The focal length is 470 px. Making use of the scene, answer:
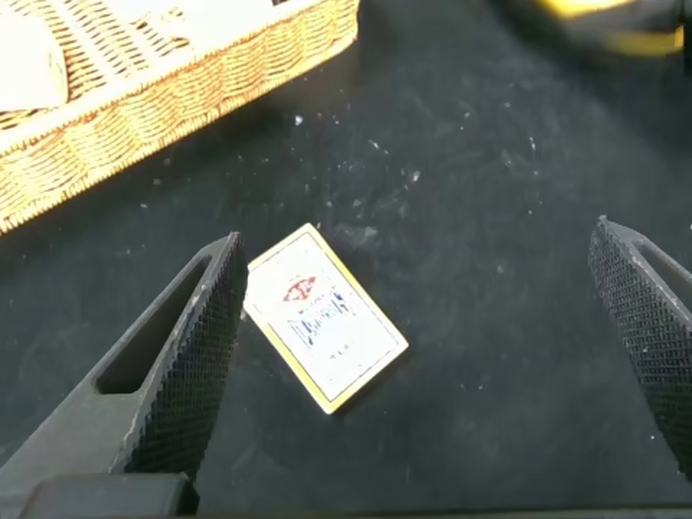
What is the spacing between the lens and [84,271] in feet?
0.919

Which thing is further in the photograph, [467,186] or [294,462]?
[467,186]

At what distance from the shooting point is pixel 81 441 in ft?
0.229

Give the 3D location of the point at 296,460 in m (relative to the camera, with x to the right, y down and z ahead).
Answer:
(-0.027, 0.112, 0.261)

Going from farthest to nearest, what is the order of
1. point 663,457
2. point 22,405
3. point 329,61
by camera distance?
point 329,61
point 663,457
point 22,405

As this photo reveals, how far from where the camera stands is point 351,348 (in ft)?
0.878

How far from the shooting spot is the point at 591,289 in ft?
1.030

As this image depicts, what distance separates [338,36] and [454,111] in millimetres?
100

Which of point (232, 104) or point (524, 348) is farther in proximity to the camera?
point (232, 104)

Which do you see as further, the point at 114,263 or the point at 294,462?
the point at 114,263

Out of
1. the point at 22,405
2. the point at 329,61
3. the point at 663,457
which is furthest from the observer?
the point at 329,61

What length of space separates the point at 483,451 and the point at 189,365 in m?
0.235

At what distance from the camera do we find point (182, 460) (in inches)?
3.36

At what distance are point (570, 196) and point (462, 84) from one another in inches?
4.69

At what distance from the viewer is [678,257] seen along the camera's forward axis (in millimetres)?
331

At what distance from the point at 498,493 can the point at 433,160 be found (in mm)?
219

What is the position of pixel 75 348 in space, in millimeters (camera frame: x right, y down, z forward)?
(-149, 49, 268)

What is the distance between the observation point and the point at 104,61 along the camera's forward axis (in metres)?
0.305

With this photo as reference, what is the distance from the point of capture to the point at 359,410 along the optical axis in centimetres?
27.3

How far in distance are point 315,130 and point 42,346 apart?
0.682 ft

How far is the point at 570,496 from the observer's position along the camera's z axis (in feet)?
0.884

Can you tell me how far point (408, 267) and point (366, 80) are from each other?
146mm

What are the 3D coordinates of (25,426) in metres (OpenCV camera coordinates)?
(-0.167, 0.087, 0.255)
